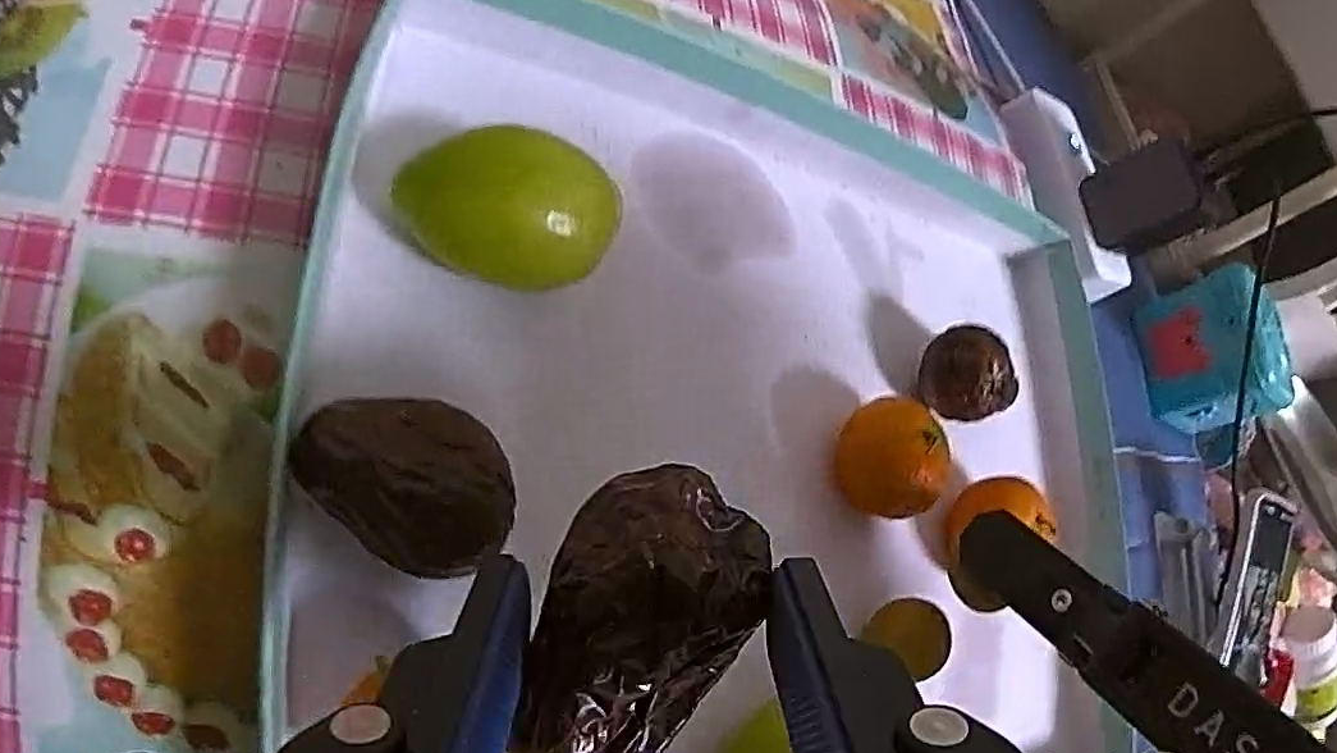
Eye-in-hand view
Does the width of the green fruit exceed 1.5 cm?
yes

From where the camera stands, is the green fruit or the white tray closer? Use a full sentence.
Between the green fruit and the white tray, the lens is nearest to the green fruit.

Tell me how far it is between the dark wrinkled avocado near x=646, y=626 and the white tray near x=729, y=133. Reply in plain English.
Straight-line distance, the dark wrinkled avocado to the white tray: 18.5 cm.

